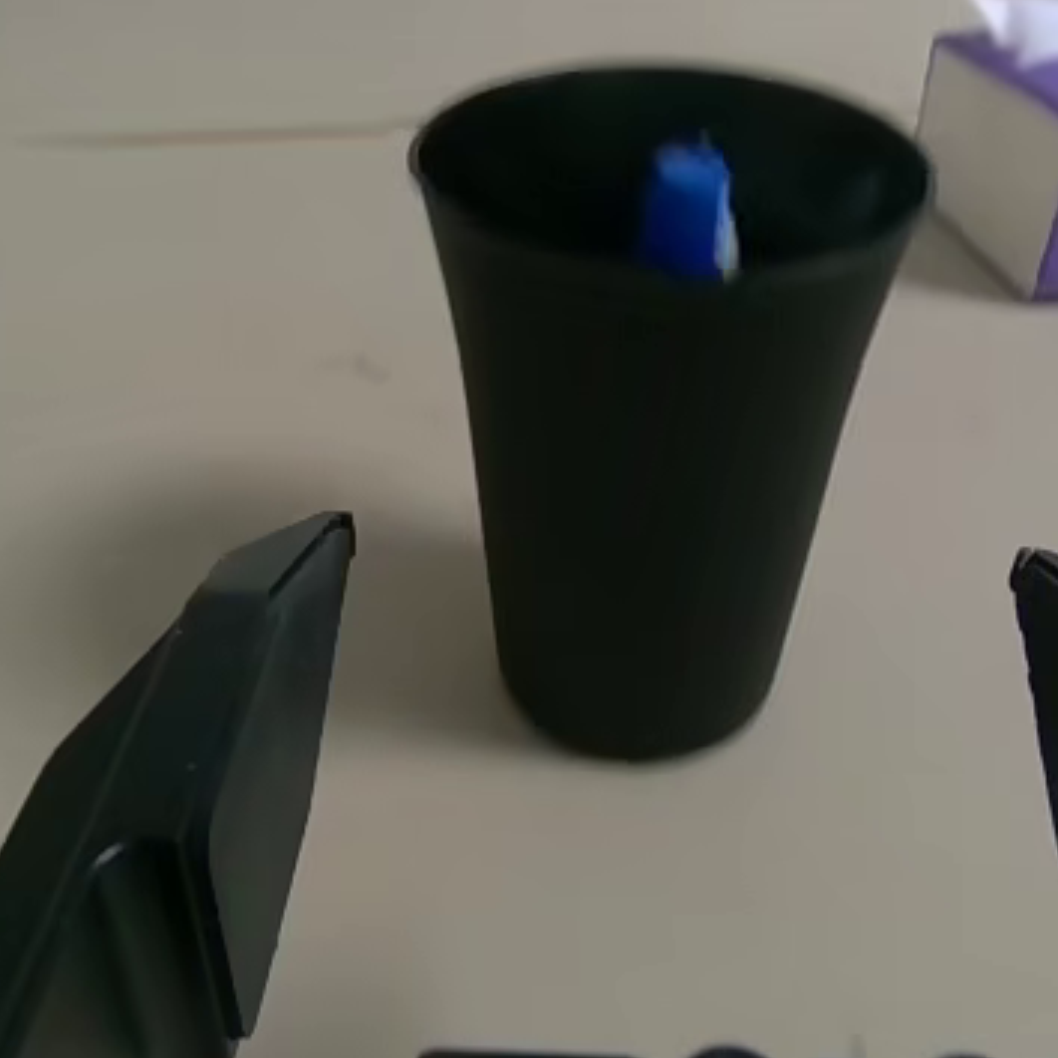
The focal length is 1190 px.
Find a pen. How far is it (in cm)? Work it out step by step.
Pixel: (691, 210)
Edges: (644, 206), (730, 206)
Apparent span = 730 - 644 = 86 px
Real span ≈ 1.6 cm
Depth = focal length · real span / apparent span = 1190 · 1.6 / 86 = 22.1 cm
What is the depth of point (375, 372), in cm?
37.2
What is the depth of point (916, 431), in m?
0.346
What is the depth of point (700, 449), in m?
0.198
